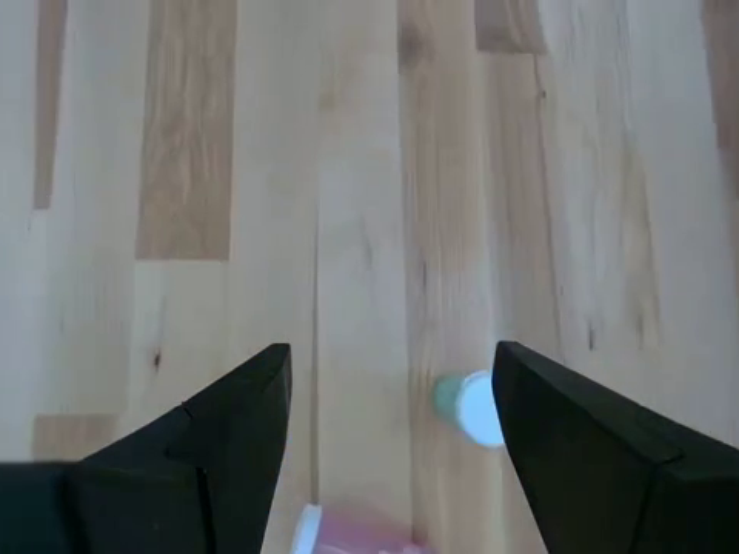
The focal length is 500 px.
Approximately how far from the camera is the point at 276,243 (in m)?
0.249

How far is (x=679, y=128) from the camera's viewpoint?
0.913 feet

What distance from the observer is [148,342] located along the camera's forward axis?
236mm

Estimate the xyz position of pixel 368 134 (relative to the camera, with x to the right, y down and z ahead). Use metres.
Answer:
(-0.001, -0.075, 0.262)

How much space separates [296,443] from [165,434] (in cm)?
18.2

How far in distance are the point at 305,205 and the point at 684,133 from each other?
0.210 metres

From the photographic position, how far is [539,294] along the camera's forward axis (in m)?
0.257

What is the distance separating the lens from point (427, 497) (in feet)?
0.778

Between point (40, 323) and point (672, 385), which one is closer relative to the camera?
point (40, 323)

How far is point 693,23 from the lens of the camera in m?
0.289

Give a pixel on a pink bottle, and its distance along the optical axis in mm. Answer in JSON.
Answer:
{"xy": [357, 530], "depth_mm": 230}

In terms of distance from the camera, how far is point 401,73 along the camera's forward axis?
26.9 cm

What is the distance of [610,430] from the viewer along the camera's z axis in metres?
0.068

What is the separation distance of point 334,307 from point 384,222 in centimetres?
5.0

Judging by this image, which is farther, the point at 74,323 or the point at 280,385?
the point at 74,323

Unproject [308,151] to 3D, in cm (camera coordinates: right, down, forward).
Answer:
(-3.2, -6.5, 25.8)

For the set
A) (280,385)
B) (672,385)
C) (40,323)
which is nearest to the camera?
(280,385)

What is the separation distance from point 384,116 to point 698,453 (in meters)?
0.231
